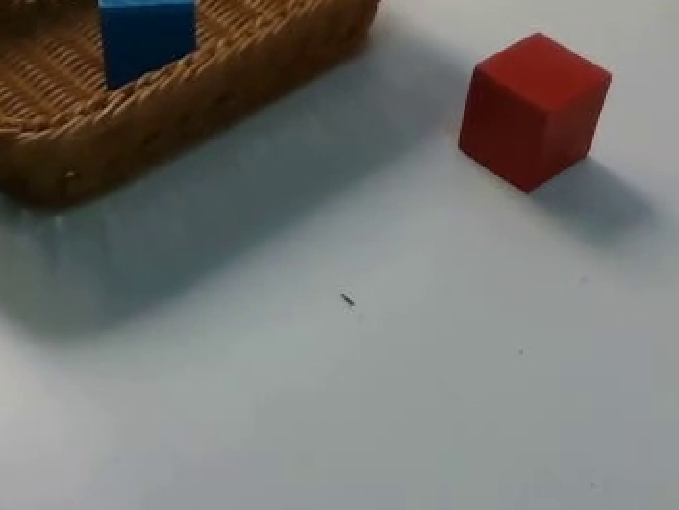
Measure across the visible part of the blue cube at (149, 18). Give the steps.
Actual size: about 4.9 cm
Opposite edges: (100, 21), (196, 17)
Apparent size = sqrt((196 - 100)^2 + (21 - 17)^2) = 96 px
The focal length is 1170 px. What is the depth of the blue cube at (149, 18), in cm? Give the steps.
Depth = focal length * actual size / apparent size = 1170 * 4.9 / 96 = 59.7 cm
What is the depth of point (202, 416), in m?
0.501
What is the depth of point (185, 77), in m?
0.555
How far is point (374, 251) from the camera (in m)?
0.573
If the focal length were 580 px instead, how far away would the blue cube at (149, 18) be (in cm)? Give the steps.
Depth = focal length * actual size / apparent size = 580 * 4.9 / 96 = 29.6 cm
